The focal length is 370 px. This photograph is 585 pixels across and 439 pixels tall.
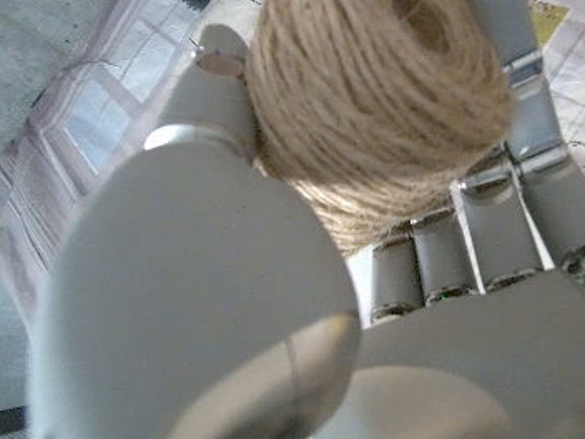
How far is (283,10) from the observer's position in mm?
84

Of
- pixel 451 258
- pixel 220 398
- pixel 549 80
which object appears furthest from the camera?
pixel 549 80

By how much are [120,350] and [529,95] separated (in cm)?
10.6

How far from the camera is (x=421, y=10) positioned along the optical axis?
0.083 metres

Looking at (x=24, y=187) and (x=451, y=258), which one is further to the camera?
(x=24, y=187)

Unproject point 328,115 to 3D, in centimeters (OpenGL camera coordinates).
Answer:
(0.8, 2.1, -8.0)

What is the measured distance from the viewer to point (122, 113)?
0.740 metres

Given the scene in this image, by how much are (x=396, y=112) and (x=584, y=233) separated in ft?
0.183

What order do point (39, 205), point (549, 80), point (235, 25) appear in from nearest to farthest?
point (549, 80), point (235, 25), point (39, 205)

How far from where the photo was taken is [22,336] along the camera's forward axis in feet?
4.264

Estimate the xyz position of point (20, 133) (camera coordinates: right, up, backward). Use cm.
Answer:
(-55.3, 16.9, -92.4)

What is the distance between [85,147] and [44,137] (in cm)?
14.6

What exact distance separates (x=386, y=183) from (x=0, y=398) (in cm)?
165.5

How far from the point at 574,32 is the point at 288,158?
0.440m

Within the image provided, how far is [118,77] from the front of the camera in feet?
2.531

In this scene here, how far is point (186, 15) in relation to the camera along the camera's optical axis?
2.324 feet

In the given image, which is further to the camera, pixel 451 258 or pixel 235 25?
pixel 235 25

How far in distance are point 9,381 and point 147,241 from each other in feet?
5.292

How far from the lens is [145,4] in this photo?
796mm

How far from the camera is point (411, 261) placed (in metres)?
0.121

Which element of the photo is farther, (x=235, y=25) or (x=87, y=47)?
(x=87, y=47)

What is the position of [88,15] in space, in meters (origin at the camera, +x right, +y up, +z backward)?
(-0.427, 0.412, -0.917)

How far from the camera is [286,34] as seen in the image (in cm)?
8.3
